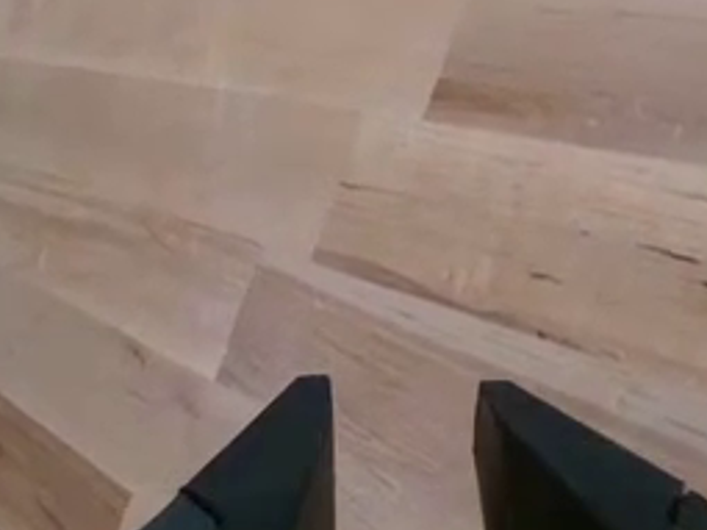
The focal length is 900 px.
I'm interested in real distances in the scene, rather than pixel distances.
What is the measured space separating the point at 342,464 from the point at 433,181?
3.08 inches

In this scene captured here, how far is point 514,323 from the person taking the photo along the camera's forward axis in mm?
214

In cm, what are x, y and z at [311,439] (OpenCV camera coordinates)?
(-0.4, 1.7, 8.7)

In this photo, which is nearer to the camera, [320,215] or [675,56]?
[675,56]

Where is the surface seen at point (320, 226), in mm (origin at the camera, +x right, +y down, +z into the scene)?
(-10, -11, 263)

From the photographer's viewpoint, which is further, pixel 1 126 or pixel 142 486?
pixel 1 126

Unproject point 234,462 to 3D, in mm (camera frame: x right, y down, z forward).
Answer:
(-11, 18, 82)

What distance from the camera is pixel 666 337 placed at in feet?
0.624

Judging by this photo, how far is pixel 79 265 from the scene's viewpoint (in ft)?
1.118

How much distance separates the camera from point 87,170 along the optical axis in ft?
1.164

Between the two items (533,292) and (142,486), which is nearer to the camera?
(533,292)

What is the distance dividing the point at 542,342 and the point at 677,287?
0.108 feet

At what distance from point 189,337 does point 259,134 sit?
0.069m

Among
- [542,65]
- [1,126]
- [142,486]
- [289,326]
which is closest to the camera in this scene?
[542,65]

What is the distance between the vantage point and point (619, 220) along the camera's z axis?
20.4cm

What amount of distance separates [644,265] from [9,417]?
25.1cm

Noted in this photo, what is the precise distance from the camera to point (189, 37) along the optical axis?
0.333m

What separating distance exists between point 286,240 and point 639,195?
0.357ft

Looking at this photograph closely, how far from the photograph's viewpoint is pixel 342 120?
0.883ft

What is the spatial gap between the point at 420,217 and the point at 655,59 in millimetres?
70

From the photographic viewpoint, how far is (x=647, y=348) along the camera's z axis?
0.192 meters

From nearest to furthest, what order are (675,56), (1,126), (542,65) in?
(675,56) < (542,65) < (1,126)

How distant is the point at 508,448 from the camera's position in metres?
0.089
